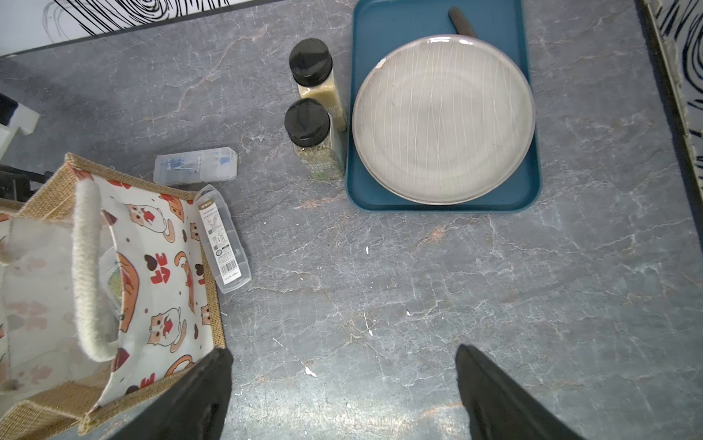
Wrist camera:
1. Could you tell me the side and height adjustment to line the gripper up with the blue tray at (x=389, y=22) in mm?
60 right and 166 up
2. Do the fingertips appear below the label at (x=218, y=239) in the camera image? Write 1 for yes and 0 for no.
1
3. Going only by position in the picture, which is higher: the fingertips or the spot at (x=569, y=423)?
the fingertips
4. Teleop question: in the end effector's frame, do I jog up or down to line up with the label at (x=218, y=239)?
down
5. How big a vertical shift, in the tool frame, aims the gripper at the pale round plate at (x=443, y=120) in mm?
54 up
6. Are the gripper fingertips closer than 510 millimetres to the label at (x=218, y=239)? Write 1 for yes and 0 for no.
1
